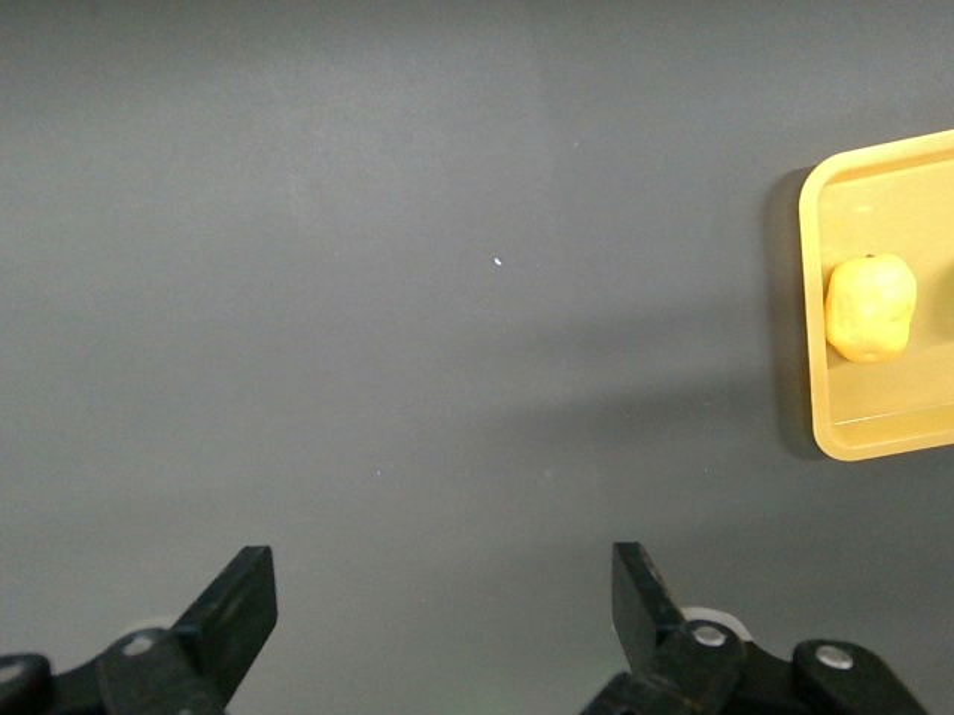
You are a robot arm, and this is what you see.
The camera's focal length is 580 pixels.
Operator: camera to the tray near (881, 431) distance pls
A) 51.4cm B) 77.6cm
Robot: A
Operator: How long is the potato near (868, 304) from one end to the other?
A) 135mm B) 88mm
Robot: B
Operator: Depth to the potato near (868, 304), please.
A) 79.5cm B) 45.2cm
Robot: B
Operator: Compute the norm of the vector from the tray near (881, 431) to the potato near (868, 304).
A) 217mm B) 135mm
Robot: B
